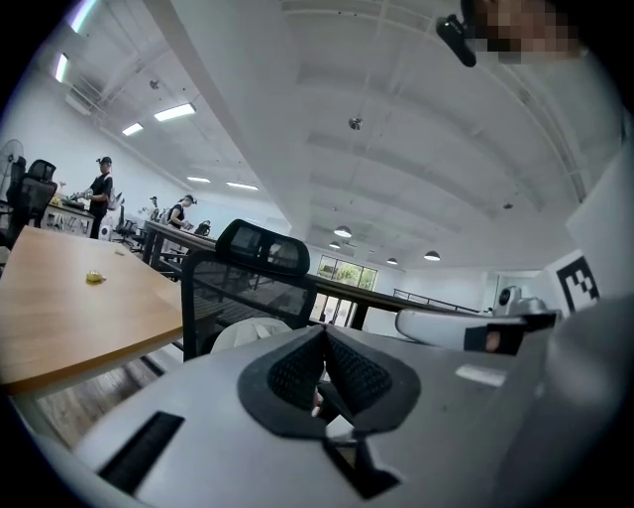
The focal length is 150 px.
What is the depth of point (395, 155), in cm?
264.3
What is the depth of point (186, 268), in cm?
38.0
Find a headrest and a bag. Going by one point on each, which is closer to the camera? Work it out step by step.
Headrest: pixel (261, 246), depth ≈ 56.3 cm
Bag: pixel (250, 333), depth ≈ 36.5 cm
Depths: 36.5 < 56.3
Answer: bag
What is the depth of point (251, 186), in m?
4.538
